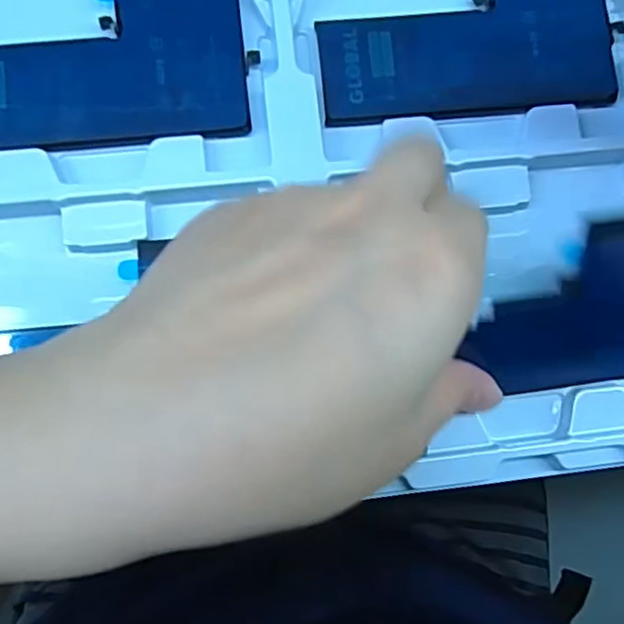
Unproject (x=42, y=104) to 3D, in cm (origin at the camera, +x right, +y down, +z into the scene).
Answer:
(-9.2, -7.1, 22.3)

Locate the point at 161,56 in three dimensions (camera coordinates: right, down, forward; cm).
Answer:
(-5.3, -9.1, 22.9)

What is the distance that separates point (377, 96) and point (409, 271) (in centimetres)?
10.8

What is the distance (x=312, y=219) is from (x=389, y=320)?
0.109 ft

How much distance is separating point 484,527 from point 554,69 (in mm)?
361

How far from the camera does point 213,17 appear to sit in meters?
0.23

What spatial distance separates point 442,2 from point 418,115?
1.87 inches

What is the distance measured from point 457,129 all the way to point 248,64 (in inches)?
3.12

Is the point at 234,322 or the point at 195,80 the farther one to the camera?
the point at 195,80

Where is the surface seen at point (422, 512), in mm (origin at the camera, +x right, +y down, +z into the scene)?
(85, 153, 474)

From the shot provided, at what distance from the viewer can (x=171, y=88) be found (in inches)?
8.96

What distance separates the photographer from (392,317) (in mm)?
138

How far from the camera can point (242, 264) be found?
0.474 ft

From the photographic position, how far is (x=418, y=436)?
0.15 m

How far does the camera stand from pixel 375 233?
14.9cm

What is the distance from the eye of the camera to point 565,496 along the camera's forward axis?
1212 mm

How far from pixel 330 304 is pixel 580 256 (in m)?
0.09

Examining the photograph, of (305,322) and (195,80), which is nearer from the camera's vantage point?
(305,322)

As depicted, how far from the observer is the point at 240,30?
0.23 metres

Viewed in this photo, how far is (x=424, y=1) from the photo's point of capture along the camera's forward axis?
0.24 meters
